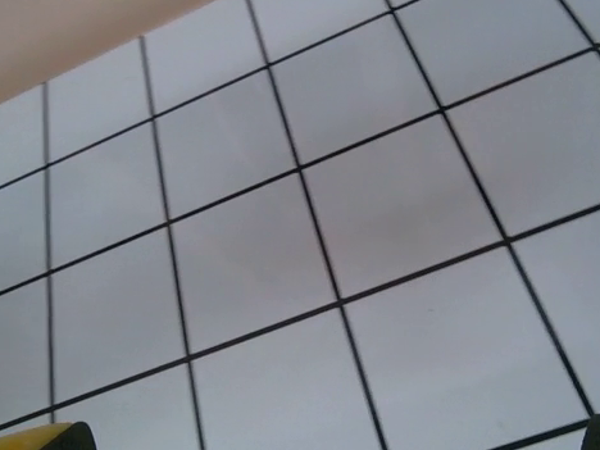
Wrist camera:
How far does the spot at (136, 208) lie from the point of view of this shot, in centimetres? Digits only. 37
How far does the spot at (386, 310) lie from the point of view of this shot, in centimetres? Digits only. 28
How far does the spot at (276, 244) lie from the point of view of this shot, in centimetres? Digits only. 32
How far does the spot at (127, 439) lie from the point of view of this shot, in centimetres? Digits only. 30
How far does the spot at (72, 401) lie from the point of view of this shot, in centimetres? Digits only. 32
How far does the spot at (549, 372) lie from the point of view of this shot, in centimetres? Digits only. 24
